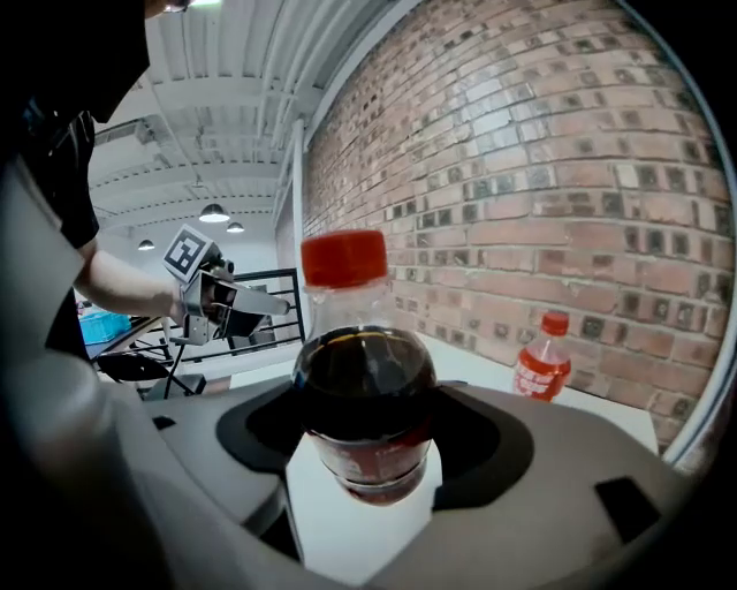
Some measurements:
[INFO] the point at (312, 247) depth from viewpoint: 2.8 in.
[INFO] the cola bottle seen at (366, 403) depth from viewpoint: 2.9 in.
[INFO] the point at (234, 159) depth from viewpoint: 82.3 in.
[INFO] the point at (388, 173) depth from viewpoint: 25.0 in.
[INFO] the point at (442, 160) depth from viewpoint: 17.0 in.
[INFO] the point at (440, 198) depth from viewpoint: 18.5 in.
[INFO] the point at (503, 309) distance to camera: 14.5 in.
